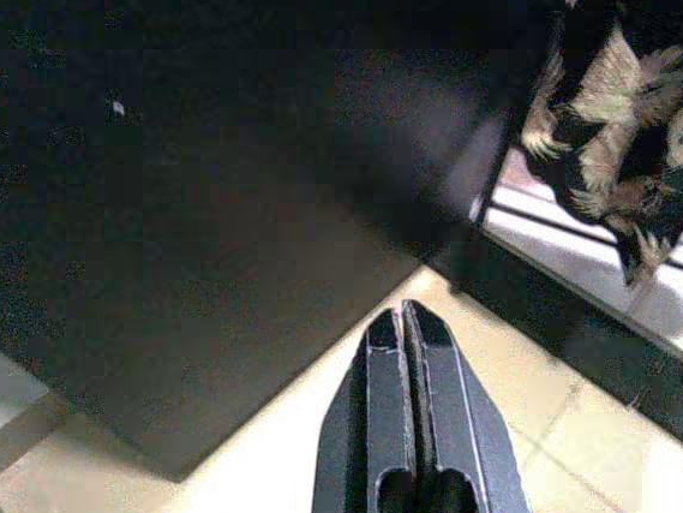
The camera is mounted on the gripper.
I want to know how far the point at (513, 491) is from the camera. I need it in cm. 6.7 centimetres or so.
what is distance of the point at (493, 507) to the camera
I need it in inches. 2.5 inches.
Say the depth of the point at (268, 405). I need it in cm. Around 80.7 centimetres.
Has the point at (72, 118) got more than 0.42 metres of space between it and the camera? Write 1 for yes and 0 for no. 0
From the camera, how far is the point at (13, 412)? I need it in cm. About 72.4 centimetres from the camera.
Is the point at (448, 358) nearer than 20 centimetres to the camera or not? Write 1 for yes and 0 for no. 1
